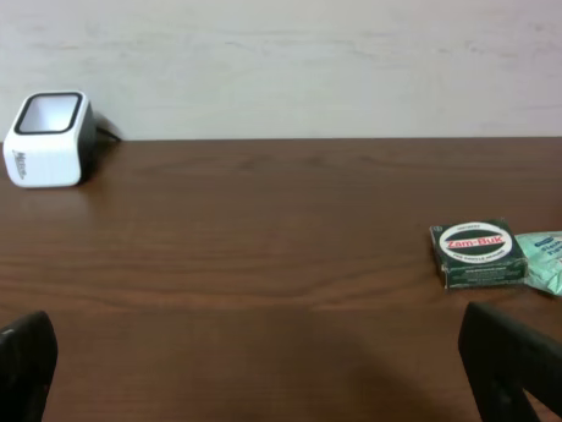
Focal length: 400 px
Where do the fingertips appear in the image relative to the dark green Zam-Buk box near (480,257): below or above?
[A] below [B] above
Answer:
A
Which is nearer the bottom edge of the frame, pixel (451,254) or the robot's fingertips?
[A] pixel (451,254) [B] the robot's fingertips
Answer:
B
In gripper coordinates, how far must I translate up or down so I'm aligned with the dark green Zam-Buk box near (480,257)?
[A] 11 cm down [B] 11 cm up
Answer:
A
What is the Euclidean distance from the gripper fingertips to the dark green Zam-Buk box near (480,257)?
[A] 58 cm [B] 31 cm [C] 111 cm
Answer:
B
